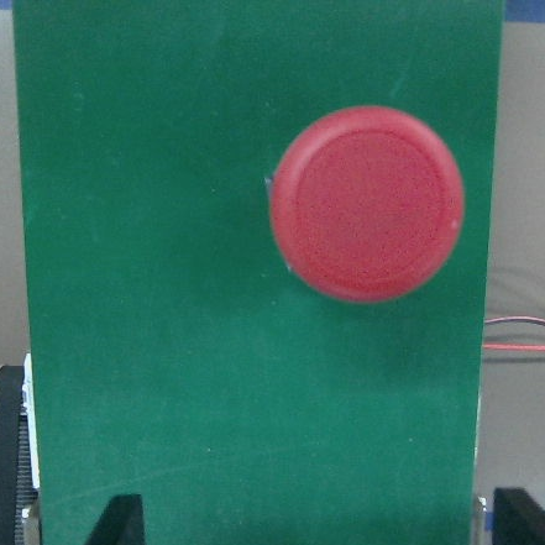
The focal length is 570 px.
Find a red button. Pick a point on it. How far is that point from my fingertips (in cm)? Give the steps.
Where the fingertips would meet: pixel (314, 503), depth: about 16.0 cm
Red button: pixel (368, 204), depth: about 15.8 cm
Ahead = object depth - fingertip depth = 15.8 - 16.0 = -0.2 cm
Right of the fingertips: about 1.5 cm
Down from the fingertips: about -8.3 cm
Total distance = sqrt(ahead^2 + right^2 + down^2) = sqrt((-0.2)^2 + 1.5^2 + (-8.3)^2) = 8.4 cm
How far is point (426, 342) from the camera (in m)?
0.19
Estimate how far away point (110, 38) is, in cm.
17.0
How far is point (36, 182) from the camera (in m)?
0.17
